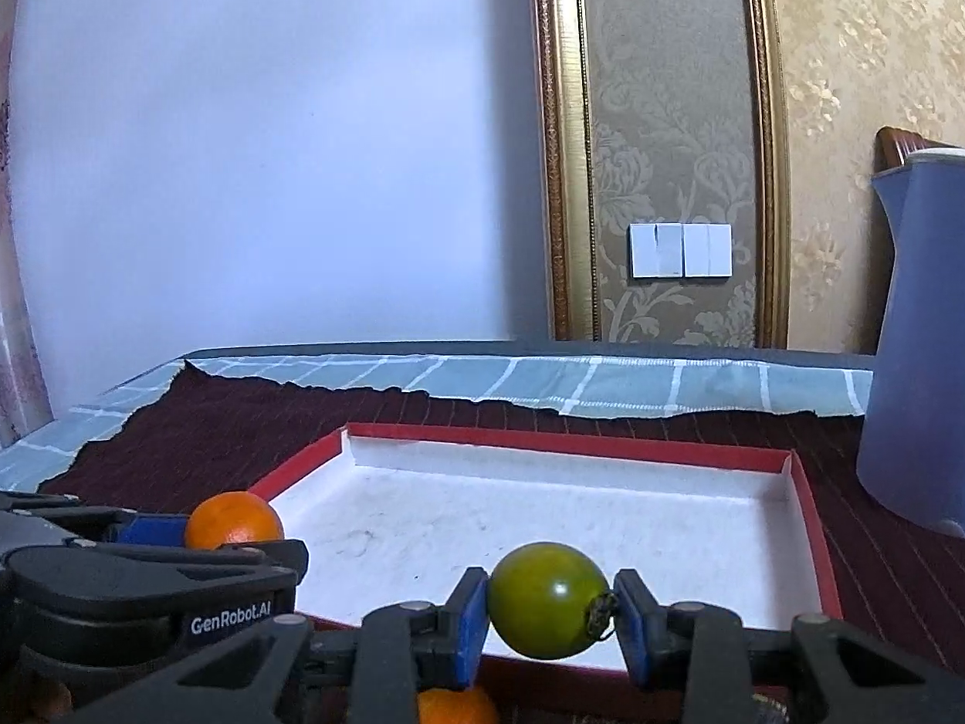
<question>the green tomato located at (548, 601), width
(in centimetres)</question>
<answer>2.9 centimetres</answer>
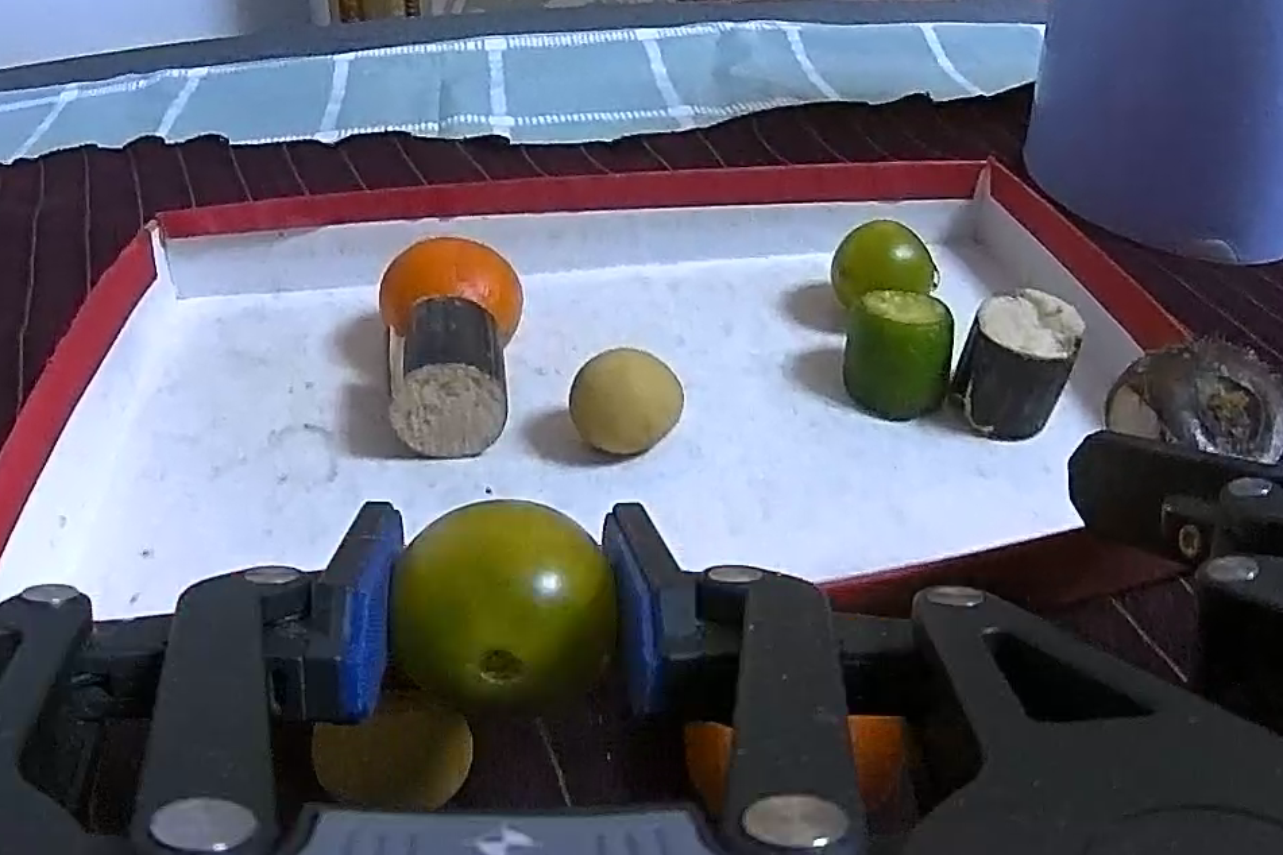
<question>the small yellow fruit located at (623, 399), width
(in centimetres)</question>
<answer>3.1 centimetres</answer>
